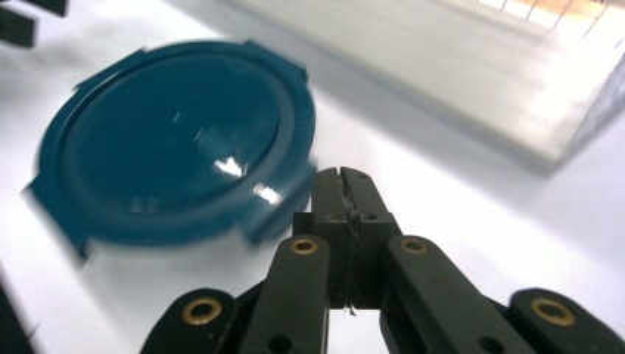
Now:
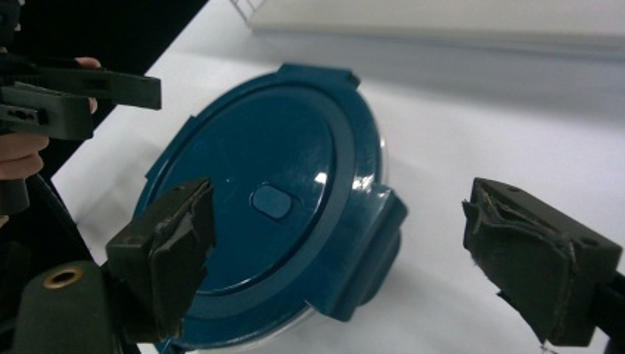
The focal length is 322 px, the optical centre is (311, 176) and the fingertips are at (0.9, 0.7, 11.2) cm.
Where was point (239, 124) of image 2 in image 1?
[197, 76]
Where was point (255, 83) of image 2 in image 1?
[220, 46]
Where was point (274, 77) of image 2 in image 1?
[239, 49]
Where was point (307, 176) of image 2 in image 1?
[250, 137]
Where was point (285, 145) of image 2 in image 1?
[236, 108]
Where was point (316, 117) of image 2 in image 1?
[269, 95]
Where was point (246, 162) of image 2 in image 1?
[197, 110]
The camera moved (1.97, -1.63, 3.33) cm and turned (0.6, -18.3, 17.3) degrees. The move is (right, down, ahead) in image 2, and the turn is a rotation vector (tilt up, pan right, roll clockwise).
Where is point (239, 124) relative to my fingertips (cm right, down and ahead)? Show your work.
In image 1: (197, 76)
Lens distortion: small
With the camera's turn undone = (197, 76) rotated by (-0.6, 18.3, -17.3) degrees = (281, 107)
Parallax in x = 281 - 239 = 42 px
Pixels from centre = 281 - 311 = -30 px
Depth = (focal length * move right - pixels from centre * move ahead) / parallax = (322 * 1.97 - (-30) * 3.33) / 42 = (634.34 - (-99.9)) / 42 = 734.24 / 42 = 17.5 cm
Right of the camera = (x - centre x) * depth / focal length = (239 - 311) * 17.5 / 322 = -3.9 cm
Down from the camera = (y - centre y) * depth / focal length = (124 - 176) * 17.5 / 322 = -2.8 cm
From the fingertips = (right, down, depth) - fingertips = (-3.9, -2.8, 17.5) - (0.9, 0.7, 11.2) = (-4.8, -3.5, 6.3) cm
Between the fingers? no
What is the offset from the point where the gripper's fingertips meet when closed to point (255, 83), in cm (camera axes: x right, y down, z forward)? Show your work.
In image 1: (220, 46)
Lens distortion: small
With the camera's turn undone = (220, 46) rotated by (-0.6, 18.3, -17.3) degrees = (292, 73)
Parallax in x = 292 - 255 = 37 px
Pixels from centre = 292 - 311 = -19 px
Depth = (focal length * move right - pixels from centre * move ahead) / parallax = (322 * 1.97 - (-19) * 3.33) / 37 = (634.34 - (-63.27)) / 37 = 697.61 / 37 = 18.9 cm
Right of the camera = (x - centre x) * depth / focal length = (255 - 311) * 18.9 / 322 = -3.3 cm
Down from the camera = (y - centre y) * depth / focal length = (83 - 176) * 18.9 / 322 = -5.5 cm
From the fingertips = (right, down, depth) - fingertips = (-3.3, -5.5, 18.9) - (0.9, 0.7, 11.2) = (-4.2, -6.2, 7.7) cm
Between the fingers? no
